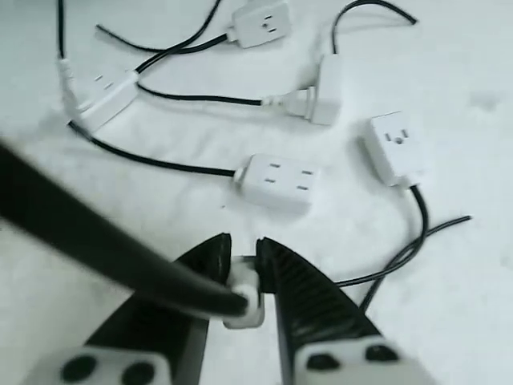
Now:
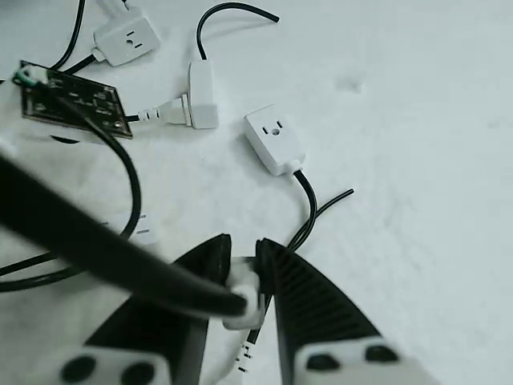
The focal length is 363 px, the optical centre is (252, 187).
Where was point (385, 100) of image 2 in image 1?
out of view
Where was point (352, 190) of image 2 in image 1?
[469, 217]
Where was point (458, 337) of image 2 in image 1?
out of view
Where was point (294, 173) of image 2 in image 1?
[410, 187]
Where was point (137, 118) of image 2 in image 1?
[259, 103]
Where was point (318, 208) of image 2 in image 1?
[430, 227]
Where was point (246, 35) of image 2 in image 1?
[380, 33]
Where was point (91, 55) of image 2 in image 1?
[224, 34]
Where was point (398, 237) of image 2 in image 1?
out of view
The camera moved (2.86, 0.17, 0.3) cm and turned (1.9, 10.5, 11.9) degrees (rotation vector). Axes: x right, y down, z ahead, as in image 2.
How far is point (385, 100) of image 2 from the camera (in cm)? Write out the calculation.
Same point in image 1: out of view, so can't triangulate
Depth ~ 30.5 cm
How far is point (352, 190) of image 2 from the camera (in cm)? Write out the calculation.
Same point in image 1: (469, 217)
Lens distortion: small
With the camera's turn undone = (469, 217) rotated by (-1.9, -10.5, -11.9) degrees = (390, 191)
Parallax in x = 390 - 352 = 38 px
Pixels from centre = 390 - 252 = 138 px
Depth = (focal length * move right - pixels from centre * move ahead) / parallax = (363 * 2.86 - 138 * 0.3) / 38 = (1038.18 - 41.4) / 38 = 996.78 / 38 = 26.2 cm
